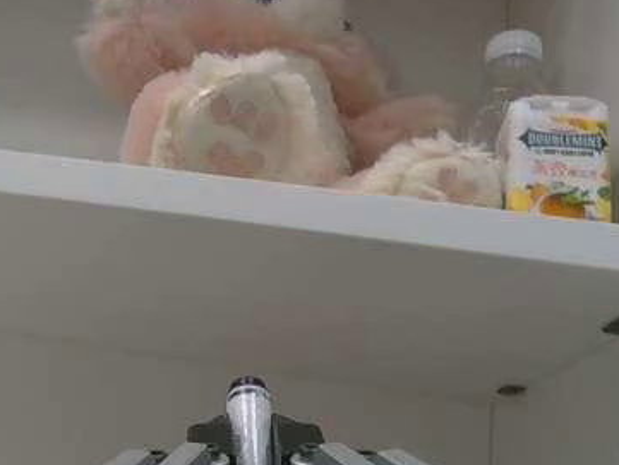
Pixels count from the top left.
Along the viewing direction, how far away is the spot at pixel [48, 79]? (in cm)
53.9 cm
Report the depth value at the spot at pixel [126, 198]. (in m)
0.239 m
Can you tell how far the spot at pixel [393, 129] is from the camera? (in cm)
40.9 cm
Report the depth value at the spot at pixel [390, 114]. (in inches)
16.4 in
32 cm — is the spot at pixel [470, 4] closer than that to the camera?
no
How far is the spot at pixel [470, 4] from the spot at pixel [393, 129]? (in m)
0.226 m
